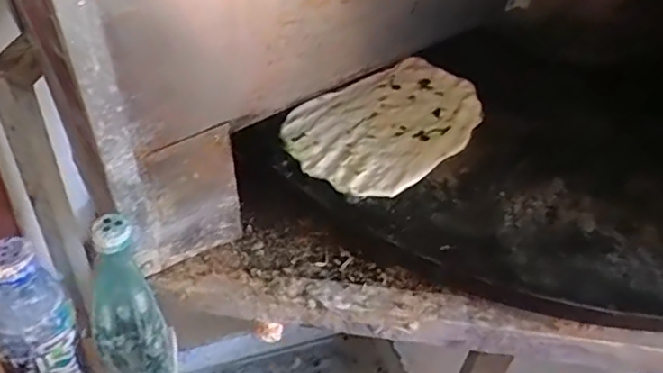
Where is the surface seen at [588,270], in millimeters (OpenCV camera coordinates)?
(268, 88, 612)

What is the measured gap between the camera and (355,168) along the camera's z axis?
655 mm

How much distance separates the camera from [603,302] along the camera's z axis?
585mm

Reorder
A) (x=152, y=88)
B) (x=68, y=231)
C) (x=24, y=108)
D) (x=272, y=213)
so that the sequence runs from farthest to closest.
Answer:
(x=68, y=231), (x=24, y=108), (x=272, y=213), (x=152, y=88)

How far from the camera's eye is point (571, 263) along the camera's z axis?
615 millimetres

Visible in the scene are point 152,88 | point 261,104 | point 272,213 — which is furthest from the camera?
point 272,213

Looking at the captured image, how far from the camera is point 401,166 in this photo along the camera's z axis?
67.4cm

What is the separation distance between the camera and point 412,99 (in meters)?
0.751

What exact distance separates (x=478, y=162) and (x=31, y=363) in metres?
0.508

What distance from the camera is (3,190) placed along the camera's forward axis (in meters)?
1.099

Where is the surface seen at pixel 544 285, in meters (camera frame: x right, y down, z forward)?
(0.213, 0.099, 0.587)

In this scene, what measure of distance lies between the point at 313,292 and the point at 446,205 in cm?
17.3

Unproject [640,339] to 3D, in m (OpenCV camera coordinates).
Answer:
(0.329, 0.162, 0.623)

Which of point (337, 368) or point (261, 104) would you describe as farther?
point (337, 368)

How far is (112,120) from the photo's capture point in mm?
448

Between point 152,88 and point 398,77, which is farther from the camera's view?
point 398,77

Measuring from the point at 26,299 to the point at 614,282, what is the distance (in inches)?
22.15

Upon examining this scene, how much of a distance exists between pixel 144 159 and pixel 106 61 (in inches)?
4.44

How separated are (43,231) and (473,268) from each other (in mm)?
843

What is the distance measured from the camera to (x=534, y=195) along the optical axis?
2.214 ft

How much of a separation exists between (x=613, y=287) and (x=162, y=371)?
47.5 centimetres

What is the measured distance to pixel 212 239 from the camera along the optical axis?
653 millimetres
